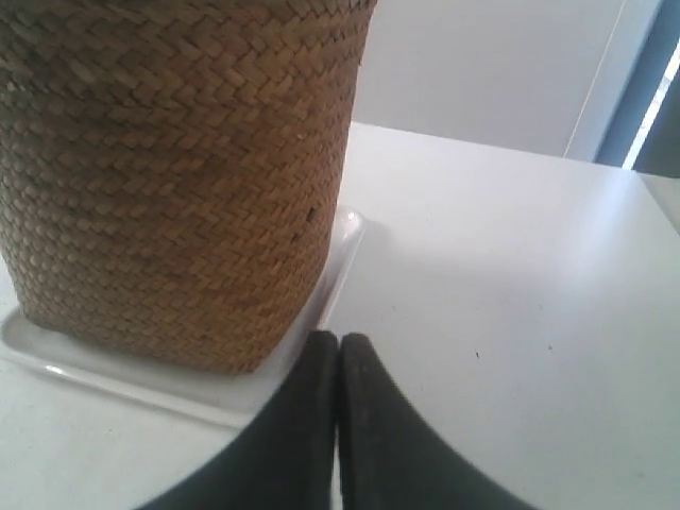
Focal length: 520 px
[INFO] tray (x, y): [345, 239]
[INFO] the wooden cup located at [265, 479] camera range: not in view
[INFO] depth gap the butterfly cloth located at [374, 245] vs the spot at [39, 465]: not in this picture
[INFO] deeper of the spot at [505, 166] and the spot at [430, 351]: the spot at [505, 166]
